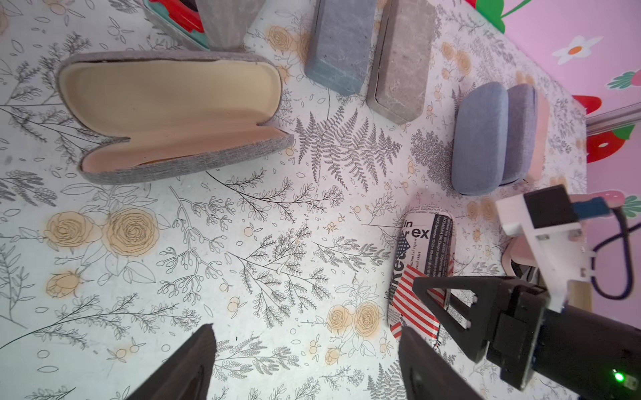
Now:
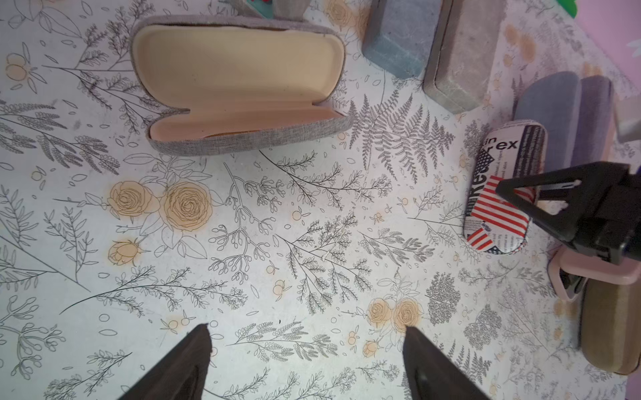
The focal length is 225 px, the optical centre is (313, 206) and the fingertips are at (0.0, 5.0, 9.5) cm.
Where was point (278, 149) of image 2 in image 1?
[226, 169]
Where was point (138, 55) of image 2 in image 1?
[67, 90]
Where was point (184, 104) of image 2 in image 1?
[123, 132]
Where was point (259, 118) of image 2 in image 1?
[200, 141]
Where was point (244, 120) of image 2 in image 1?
[185, 145]
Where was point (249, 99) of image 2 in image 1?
[192, 123]
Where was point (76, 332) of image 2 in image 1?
[12, 372]
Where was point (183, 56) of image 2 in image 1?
[114, 89]
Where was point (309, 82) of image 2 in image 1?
[252, 104]
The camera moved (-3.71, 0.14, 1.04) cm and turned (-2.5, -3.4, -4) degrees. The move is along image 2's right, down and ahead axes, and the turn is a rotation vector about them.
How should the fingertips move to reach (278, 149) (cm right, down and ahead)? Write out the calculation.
Match in image 1: (226, 169)
Lens distortion: small
With the camera's turn undone = (226, 169) rotated by (2.5, 3.4, 4) degrees = (243, 154)
Parallax in x = 243 - 278 = -35 px
Pixels from centre = 243 - 313 = -70 px
Depth = (focal length * move right - pixels from centre * move ahead) / parallax = (225 * (-3.71) - (-70) * 1.04) / (-35) = (-834.75 - (-72.8)) / (-35) = -761.95 / (-35) = 21.8 cm
Right of the camera ~ -3.4 cm
Down from the camera ~ -5.2 cm
Offset = (right, down, depth) - fingertips = (-3.4, -5.2, 21.8) - (0.0, 5.0, 9.5) = (-3.4, -10.2, 12.3) cm
Between the fingers? no
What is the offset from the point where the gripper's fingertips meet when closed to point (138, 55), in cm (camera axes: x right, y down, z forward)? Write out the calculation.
Match in image 1: (67, 90)
Lens distortion: small
With the camera's turn undone = (67, 90) rotated by (2.5, 3.4, 4) degrees = (98, 69)
Parallax in x = 98 - 138 = -40 px
Pixels from centre = 98 - 313 = -215 px
Depth = (focal length * move right - pixels from centre * move ahead) / parallax = (225 * (-3.71) - (-215) * 1.04) / (-40) = (-834.75 - (-223.6)) / (-40) = -611.15 / (-40) = 15.3 cm
Right of the camera ~ -11.9 cm
Down from the camera ~ -9.8 cm
Offset = (right, down, depth) - fingertips = (-11.9, -9.8, 15.3) - (0.0, 5.0, 9.5) = (-11.9, -14.8, 5.8) cm
Between the fingers? no
